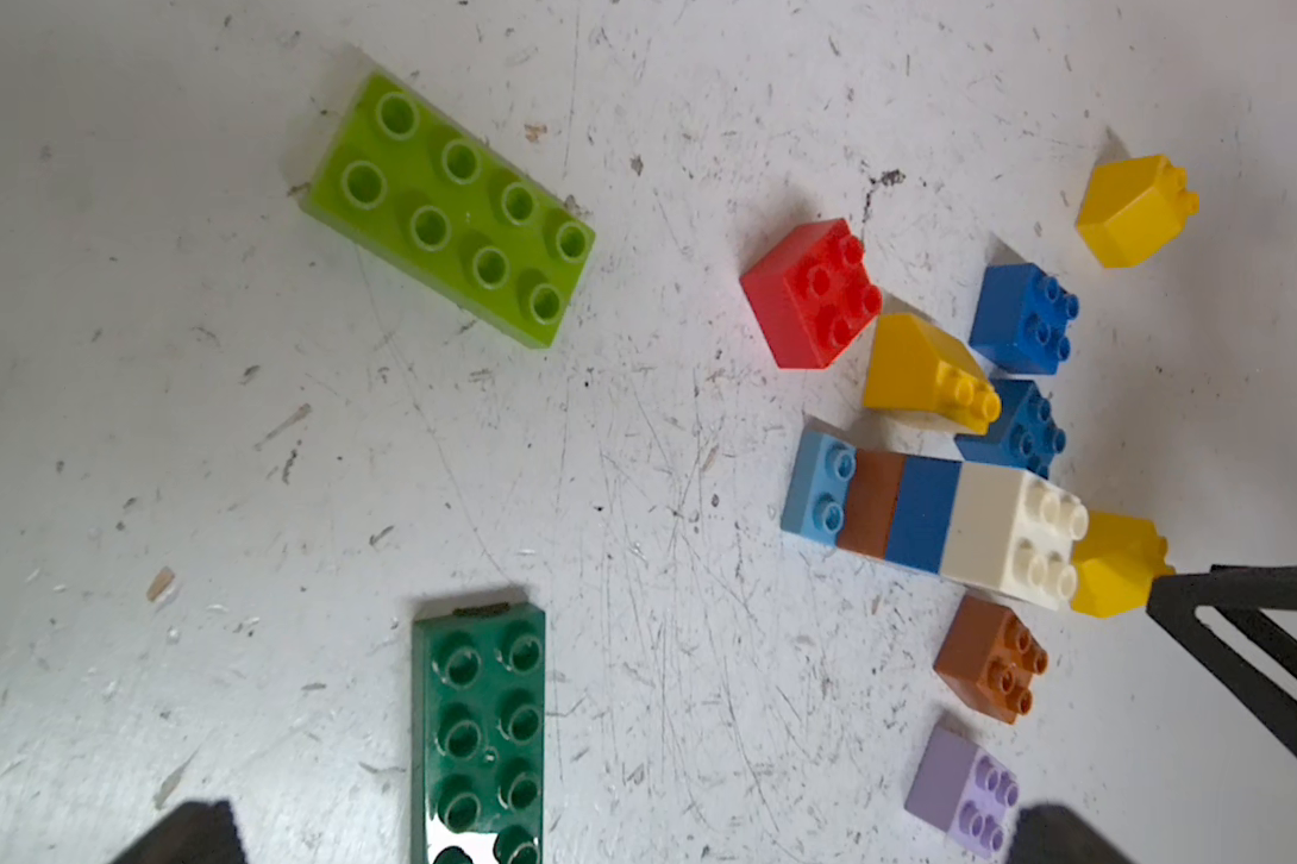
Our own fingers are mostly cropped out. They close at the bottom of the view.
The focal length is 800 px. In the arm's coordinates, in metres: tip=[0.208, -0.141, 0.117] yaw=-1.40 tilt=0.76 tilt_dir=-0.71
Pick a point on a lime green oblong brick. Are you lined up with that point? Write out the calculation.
Lime green oblong brick: at (409, 191)
Going straight down, the gripper lands at: (350, 629)
Offset right in the image ≈ 0.011 m
Offset up in the image ≈ 0.092 m
Image right, in the arm's axes = (cos(yaw), sin(yaw)) = (cos(-1.40), sin(-1.40)) = (0.170, -0.985)
Image up, in the arm's axes = (-sin(yaw), cos(yaw)) = (0.985, 0.170)
Move = offset right × image right + offset up × image up = 0.011 × (0.170, -0.985) + 0.092 × (0.985, 0.170) = (0.092, 0.005) m
Goal = tip + move = (0.208, -0.141) + (0.092, 0.005) = (0.300, -0.136) m
Distance to move = √(0.092² + 0.005²) = 0.092 m
Lined up (within 0.02 m)? 0.092 ≥ 0.02, so no
